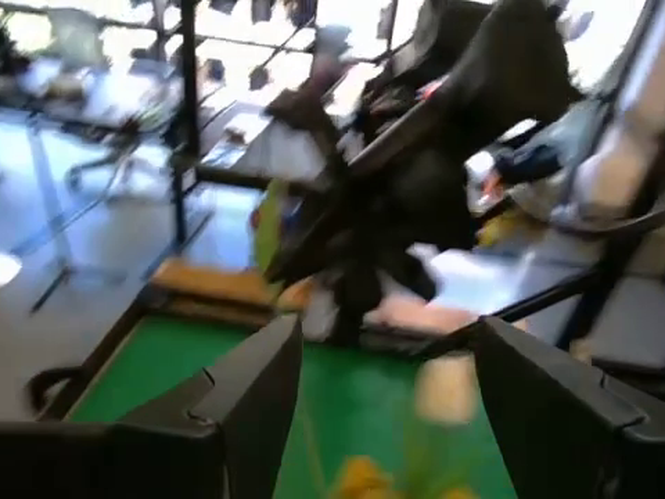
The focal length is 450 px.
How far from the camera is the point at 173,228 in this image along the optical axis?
2.527 meters

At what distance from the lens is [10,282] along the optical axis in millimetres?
2121

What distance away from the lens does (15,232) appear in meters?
2.459

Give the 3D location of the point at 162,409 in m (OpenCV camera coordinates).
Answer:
(-0.024, 0.022, 0.063)

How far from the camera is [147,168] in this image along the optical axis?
10.302 ft

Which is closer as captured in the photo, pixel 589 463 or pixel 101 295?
pixel 589 463

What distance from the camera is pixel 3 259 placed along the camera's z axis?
2.204 metres

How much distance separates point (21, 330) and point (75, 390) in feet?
5.103

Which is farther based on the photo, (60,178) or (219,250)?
(60,178)

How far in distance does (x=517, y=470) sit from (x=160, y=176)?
3.383 m

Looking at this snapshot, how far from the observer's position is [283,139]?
1221 mm

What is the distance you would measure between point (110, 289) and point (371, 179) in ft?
7.155

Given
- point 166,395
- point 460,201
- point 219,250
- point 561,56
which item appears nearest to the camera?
point 166,395

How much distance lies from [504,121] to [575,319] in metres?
0.563

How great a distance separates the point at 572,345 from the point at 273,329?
0.752 metres

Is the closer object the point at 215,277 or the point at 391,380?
the point at 391,380

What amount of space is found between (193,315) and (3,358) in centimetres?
142.4

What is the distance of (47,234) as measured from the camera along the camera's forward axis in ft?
8.150

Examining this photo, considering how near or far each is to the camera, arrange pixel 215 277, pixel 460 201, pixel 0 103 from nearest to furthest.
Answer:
pixel 460 201 → pixel 215 277 → pixel 0 103

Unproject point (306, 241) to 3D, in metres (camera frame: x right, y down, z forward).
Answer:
(-0.017, -0.005, 0.300)

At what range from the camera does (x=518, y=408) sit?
0.091 meters

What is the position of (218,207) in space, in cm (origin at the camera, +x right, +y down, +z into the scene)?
(-72.5, -26.9, 289.7)

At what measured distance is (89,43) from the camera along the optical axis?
105.31 inches
